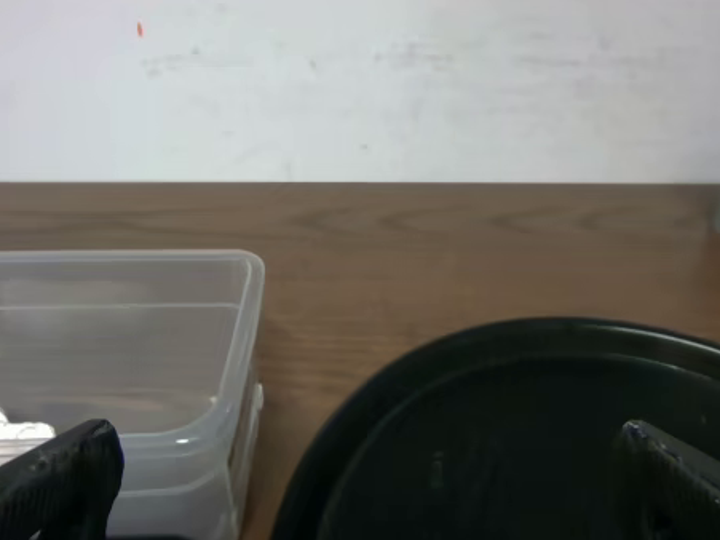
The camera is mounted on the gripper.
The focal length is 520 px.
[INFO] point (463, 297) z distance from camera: 41.8 cm
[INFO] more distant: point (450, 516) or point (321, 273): point (321, 273)
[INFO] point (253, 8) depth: 51.7 cm
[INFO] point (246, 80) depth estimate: 55.2 cm
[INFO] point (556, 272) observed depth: 45.1 cm
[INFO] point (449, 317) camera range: 39.7 cm
